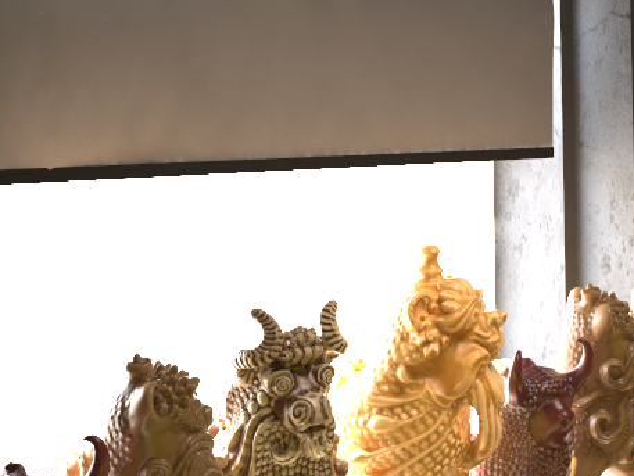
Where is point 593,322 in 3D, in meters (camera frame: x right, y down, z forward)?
(0.58, 0.18, 2.60)

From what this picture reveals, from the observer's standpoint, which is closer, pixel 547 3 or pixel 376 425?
pixel 376 425

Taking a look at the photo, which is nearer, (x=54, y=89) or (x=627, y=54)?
(x=54, y=89)

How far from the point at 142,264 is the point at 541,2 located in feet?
4.27

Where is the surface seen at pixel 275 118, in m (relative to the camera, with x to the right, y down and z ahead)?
(-0.10, -0.27, 2.85)

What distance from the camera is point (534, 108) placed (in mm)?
3366

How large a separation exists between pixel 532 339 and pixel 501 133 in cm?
66

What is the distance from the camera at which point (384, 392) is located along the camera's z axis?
2.29 m

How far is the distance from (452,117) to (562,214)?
19.9 inches

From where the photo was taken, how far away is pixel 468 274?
3.80m

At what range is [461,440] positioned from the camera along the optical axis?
2335 mm

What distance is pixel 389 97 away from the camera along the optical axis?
305 cm

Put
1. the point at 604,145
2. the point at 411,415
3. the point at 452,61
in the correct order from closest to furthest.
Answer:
the point at 411,415 < the point at 452,61 < the point at 604,145

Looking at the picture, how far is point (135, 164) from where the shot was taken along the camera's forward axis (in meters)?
2.65

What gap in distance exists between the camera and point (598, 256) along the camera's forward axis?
3.43 metres

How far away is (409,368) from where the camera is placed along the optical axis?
2279 millimetres

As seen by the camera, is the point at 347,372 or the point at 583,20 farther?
the point at 583,20

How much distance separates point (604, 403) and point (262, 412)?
0.85 m

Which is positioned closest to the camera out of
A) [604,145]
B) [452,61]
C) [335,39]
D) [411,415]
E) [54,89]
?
[411,415]

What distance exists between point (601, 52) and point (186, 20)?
1.27 m

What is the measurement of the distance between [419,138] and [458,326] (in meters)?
0.95

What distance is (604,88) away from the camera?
336 cm

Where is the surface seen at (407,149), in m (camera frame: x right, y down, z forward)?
(0.23, -0.22, 3.10)
